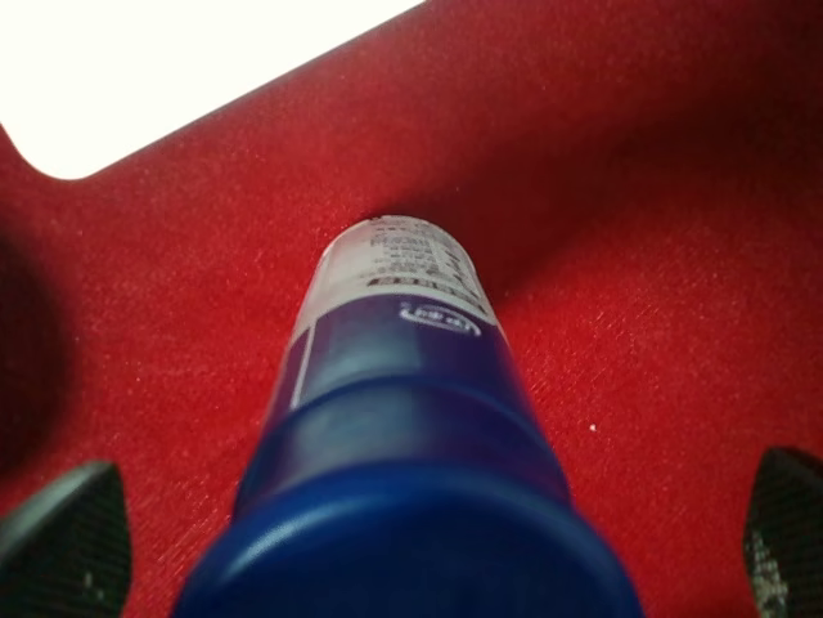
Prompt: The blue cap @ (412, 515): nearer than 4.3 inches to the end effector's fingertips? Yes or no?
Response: yes

